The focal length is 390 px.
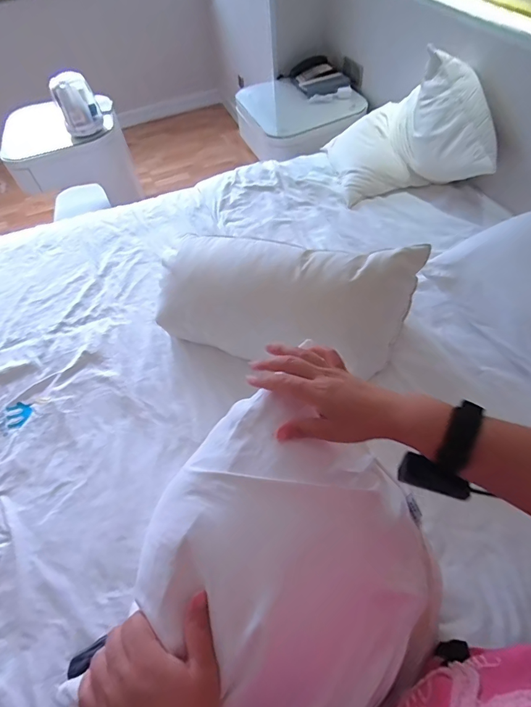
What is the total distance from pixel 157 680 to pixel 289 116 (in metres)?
2.353

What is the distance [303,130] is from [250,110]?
299 mm

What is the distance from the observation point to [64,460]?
985 millimetres

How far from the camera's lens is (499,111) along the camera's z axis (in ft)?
4.368

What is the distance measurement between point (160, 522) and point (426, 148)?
1.538 metres

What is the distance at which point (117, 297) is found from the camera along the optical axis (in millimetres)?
1311

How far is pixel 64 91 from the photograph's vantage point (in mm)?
1850

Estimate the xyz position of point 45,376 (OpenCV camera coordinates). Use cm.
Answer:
(-63.3, 6.5, 113.3)

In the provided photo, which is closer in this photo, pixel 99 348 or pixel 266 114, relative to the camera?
pixel 99 348

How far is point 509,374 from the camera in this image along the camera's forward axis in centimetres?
103.2

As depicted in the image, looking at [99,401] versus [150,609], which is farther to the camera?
[99,401]

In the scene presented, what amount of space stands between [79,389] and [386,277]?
0.886m

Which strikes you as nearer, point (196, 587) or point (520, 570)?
point (196, 587)

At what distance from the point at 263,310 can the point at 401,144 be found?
1.029 m

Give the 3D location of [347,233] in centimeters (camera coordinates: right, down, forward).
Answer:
(30.3, -44.2, 145.0)

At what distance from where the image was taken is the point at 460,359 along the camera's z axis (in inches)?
42.29

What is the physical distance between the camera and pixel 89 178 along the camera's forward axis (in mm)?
2083

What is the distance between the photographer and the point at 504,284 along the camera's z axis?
1.122m

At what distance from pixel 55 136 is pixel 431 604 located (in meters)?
2.363

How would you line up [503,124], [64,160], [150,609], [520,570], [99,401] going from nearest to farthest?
[150,609] → [520,570] → [99,401] → [503,124] → [64,160]

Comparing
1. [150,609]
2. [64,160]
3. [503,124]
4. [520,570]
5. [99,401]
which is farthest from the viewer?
[64,160]

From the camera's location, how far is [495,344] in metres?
1.090

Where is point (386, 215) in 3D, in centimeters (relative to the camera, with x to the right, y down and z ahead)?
(46.3, -52.6, 150.2)
